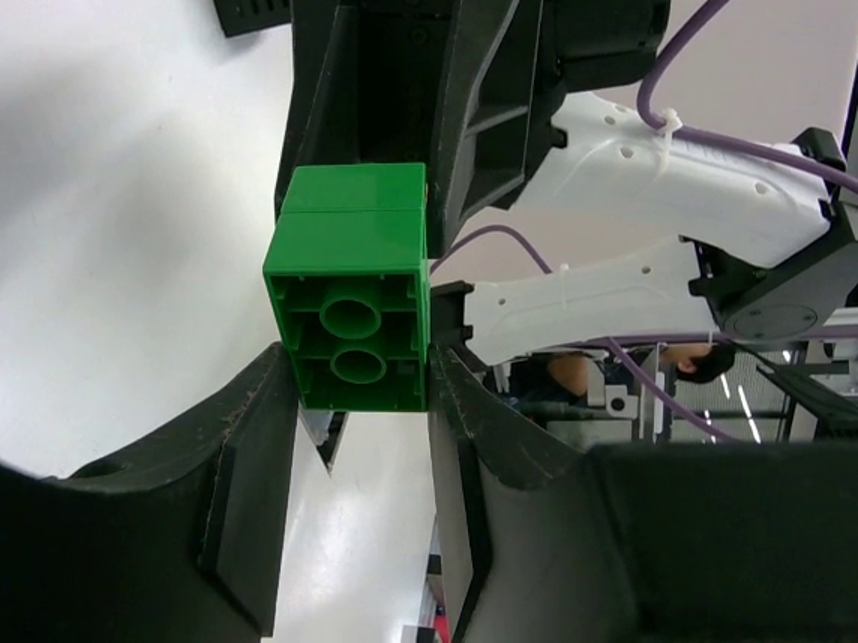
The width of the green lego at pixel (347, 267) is 3.3 cm.
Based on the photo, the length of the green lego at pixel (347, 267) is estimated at 6.0 cm.
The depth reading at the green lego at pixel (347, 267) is 11.5 cm.
